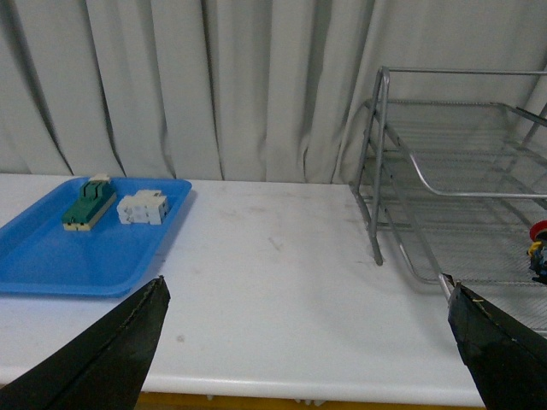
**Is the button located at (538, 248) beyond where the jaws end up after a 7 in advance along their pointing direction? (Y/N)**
Y

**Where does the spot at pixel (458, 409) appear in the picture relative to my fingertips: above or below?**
below

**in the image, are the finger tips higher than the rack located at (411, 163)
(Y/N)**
N

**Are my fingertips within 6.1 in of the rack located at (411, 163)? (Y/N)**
N

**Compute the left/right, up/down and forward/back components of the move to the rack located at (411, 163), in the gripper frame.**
right by 6.2 in, down by 3.4 in, forward by 12.0 in

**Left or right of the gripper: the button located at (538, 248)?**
right

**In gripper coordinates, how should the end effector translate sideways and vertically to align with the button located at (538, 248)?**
right by 11.1 in, down by 6.0 in

